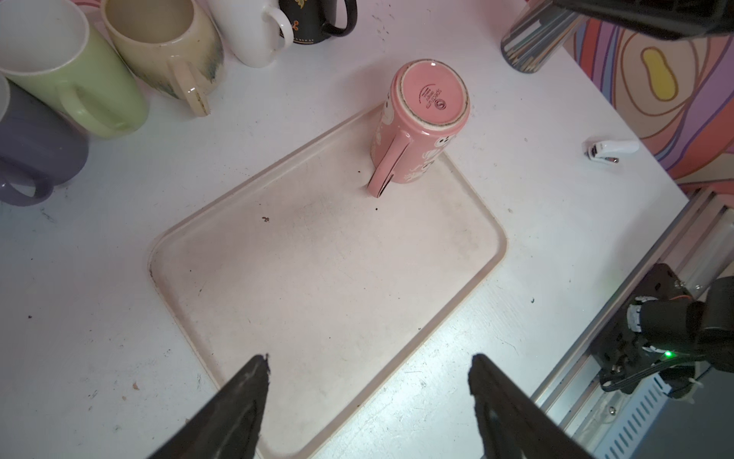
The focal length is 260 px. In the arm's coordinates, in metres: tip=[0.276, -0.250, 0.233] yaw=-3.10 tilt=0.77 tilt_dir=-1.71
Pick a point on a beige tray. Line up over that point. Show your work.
Beige tray: pixel (317, 274)
Going straight down, the gripper lands at: (334, 327)
Offset right in the image: about -0.023 m
Offset up in the image: about 0.057 m
Image right, in the arm's axes = (cos(yaw), sin(yaw)) = (cos(-3.10), sin(-3.10)) = (-0.999, -0.042)
Image up, in the arm's axes = (-sin(yaw), cos(yaw)) = (0.042, -0.999)
Move = offset right * image right + offset up * image up = -0.023 * (-0.999, -0.042) + 0.057 * (0.042, -0.999) = (0.025, -0.056) m
New position = tip + move = (0.276, -0.250) + (0.025, -0.056) = (0.301, -0.306) m
Distance to move = sqrt(0.025^2 + (-0.056)^2) = 0.061 m
Already lined up (within 0.02 m)? 0.061 >= 0.02, so no
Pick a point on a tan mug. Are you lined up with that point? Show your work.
Tan mug: pixel (177, 45)
Going straight down, the gripper lands at: (334, 327)
Offset right in the image: about -0.168 m
Offset up in the image: about 0.257 m
Image right, in the arm's axes = (cos(yaw), sin(yaw)) = (cos(-3.10), sin(-3.10)) = (-0.999, -0.042)
Image up, in the arm's axes = (-sin(yaw), cos(yaw)) = (0.042, -0.999)
Move = offset right * image right + offset up * image up = -0.168 * (-0.999, -0.042) + 0.257 * (0.042, -0.999) = (0.179, -0.250) m
New position = tip + move = (0.276, -0.250) + (0.179, -0.250) = (0.455, -0.500) m
Distance to move = sqrt(0.179^2 + (-0.250)^2) = 0.307 m
Lined up (within 0.02 m)? 0.307 >= 0.02, so no
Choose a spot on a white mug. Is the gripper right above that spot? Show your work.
White mug: pixel (248, 21)
Going straight down, the gripper lands at: (334, 327)
Offset right in the image: about -0.110 m
Offset up in the image: about 0.311 m
Image right, in the arm's axes = (cos(yaw), sin(yaw)) = (cos(-3.10), sin(-3.10)) = (-0.999, -0.042)
Image up, in the arm's axes = (-sin(yaw), cos(yaw)) = (0.042, -0.999)
Move = offset right * image right + offset up * image up = -0.110 * (-0.999, -0.042) + 0.311 * (0.042, -0.999) = (0.123, -0.306) m
New position = tip + move = (0.276, -0.250) + (0.123, -0.306) = (0.399, -0.556) m
Distance to move = sqrt(0.123^2 + (-0.306)^2) = 0.330 m
Lined up (within 0.02 m)? 0.330 >= 0.02, so no
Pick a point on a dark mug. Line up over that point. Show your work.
Dark mug: pixel (312, 15)
Going straight down, the gripper lands at: (334, 327)
Offset right in the image: about -0.044 m
Offset up in the image: about 0.375 m
Image right, in the arm's axes = (cos(yaw), sin(yaw)) = (cos(-3.10), sin(-3.10)) = (-0.999, -0.042)
Image up, in the arm's axes = (-sin(yaw), cos(yaw)) = (0.042, -0.999)
Move = offset right * image right + offset up * image up = -0.044 * (-0.999, -0.042) + 0.375 * (0.042, -0.999) = (0.060, -0.373) m
New position = tip + move = (0.276, -0.250) + (0.060, -0.373) = (0.336, -0.623) m
Distance to move = sqrt(0.060^2 + (-0.373)^2) = 0.378 m
Already lined up (within 0.02 m)? 0.378 >= 0.02, so no
